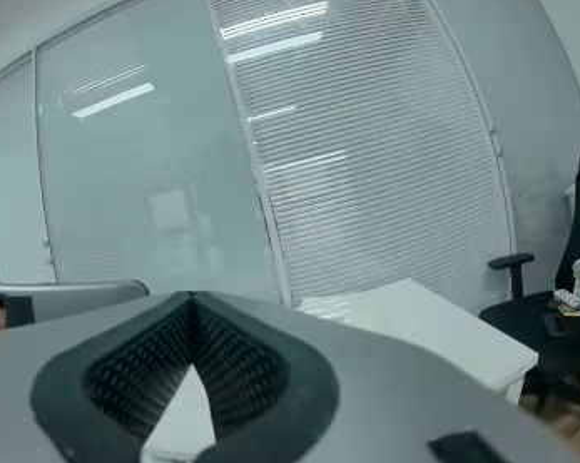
What's the length of the vector from the surface at (281, 119) to the surface at (122, 114)? No need to be exact. Tell me briefly.
approx 69 cm
The surface at (281, 119) is how far from the camera? No need to be exact. Tell me briefly.
The camera is 94 cm from the surface at (281, 119).
The surface at (122, 114) or the surface at (420, 141), farther from camera? Tell me briefly.
The surface at (420, 141) is more distant.
In this picture, how far from the camera is the surface at (363, 228)? No need to be exact. Tell me briefly.
Approximately 104 cm.
